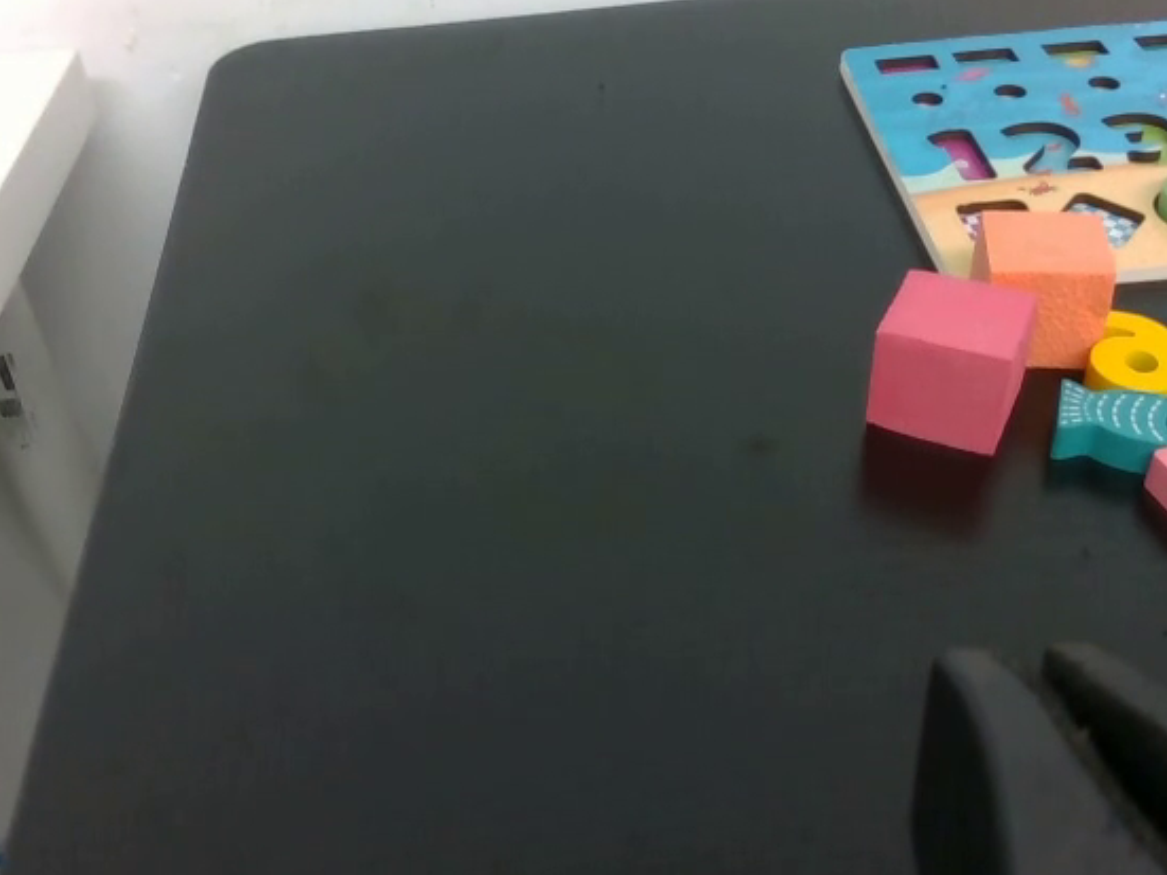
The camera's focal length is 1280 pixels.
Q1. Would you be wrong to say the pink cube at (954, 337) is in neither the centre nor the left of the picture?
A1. no

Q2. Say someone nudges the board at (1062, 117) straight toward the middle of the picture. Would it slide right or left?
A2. left

